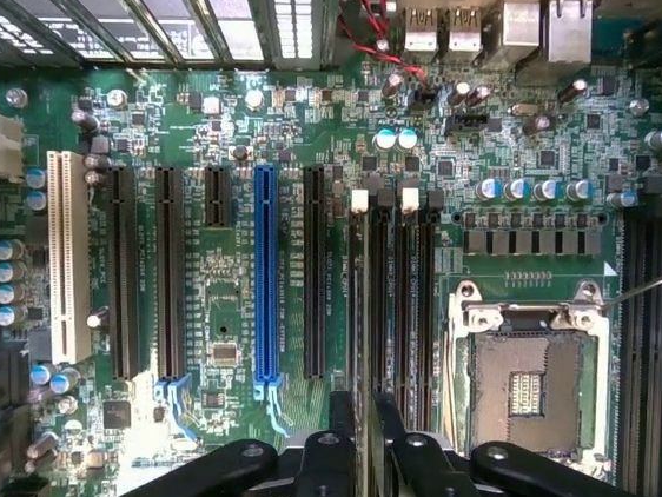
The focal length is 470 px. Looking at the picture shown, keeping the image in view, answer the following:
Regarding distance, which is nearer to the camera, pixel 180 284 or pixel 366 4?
pixel 366 4

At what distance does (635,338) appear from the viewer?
0.684 ft

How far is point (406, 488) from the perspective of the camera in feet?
0.304

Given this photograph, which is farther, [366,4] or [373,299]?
[373,299]

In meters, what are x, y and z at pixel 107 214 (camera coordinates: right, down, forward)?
(-0.094, -0.014, 0.195)

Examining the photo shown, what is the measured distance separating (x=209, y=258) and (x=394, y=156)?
0.092 meters

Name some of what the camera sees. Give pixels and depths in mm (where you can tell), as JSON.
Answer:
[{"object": "empty processor socket", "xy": [529, 378], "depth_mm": 206}, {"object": "ram", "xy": [364, 457]}, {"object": "green motherboard", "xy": [247, 118], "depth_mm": 201}]

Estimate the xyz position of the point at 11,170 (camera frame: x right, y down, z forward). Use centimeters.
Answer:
(-13.1, -3.2, 18.9)

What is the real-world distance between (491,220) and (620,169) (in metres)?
0.063

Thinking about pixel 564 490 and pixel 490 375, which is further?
pixel 490 375

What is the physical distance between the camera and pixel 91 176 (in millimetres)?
188

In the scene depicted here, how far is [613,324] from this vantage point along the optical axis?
0.688 ft

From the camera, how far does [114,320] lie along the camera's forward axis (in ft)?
0.632

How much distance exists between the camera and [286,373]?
203mm

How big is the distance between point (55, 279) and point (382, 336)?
0.137 meters

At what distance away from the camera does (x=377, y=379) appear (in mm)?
203

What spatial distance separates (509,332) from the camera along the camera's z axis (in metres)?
0.205

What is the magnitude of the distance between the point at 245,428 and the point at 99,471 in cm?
6.8
